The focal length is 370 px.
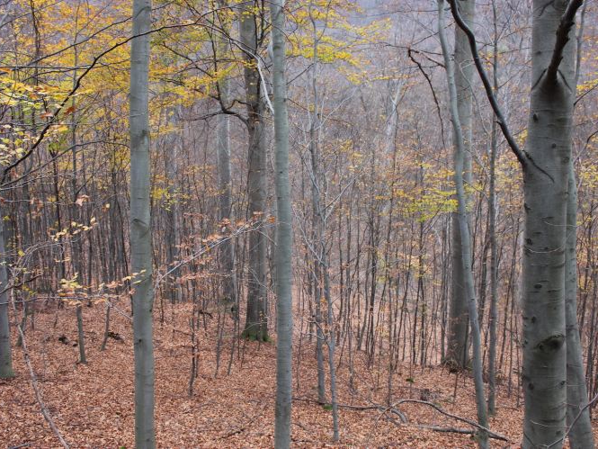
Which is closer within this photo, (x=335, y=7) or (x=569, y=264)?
(x=569, y=264)

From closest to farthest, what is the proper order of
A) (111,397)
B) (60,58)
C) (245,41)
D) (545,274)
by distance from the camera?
(545,274) < (111,397) < (60,58) < (245,41)

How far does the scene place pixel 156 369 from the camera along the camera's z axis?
7740 millimetres

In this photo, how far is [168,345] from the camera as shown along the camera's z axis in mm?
6688

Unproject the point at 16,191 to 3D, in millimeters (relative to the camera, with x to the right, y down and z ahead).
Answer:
(-7111, -837, 9163)

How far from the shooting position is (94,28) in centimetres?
674

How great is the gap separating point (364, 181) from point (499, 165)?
3.74 m

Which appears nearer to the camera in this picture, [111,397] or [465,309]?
[111,397]

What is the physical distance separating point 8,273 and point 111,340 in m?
2.66

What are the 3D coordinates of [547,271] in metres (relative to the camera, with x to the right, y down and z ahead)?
(1.13, 0.21, 1.68)

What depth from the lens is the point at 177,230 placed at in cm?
1215

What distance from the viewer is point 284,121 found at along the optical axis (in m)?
3.83

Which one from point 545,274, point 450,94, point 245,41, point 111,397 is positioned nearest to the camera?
point 545,274

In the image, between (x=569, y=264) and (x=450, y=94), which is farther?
(x=450, y=94)

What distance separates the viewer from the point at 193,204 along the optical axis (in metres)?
12.6

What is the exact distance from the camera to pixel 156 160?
27.1ft

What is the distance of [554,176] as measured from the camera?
167 cm

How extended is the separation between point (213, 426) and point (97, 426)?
167 centimetres

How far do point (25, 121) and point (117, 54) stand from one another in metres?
5.48

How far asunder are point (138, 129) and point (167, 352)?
6880mm

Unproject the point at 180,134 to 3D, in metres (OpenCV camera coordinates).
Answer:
(-3.56, -2.69, 10.96)

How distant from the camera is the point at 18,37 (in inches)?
318

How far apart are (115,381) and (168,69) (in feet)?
20.4
